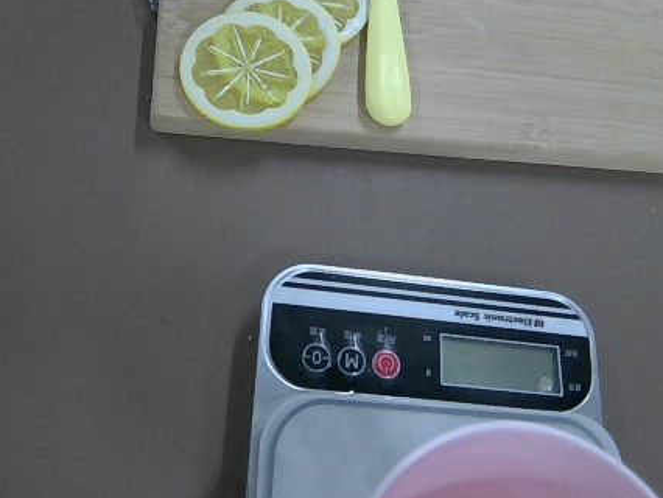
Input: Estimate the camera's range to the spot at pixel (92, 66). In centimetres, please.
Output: 32.7 centimetres
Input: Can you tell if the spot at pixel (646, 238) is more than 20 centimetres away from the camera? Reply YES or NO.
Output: YES
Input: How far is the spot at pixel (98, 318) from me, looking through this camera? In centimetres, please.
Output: 29.6 centimetres
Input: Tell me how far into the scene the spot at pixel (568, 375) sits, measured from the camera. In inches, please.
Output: 12.5 inches
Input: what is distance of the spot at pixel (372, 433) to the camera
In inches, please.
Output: 10.8 inches
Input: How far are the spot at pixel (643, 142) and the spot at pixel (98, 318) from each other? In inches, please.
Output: 10.8 inches
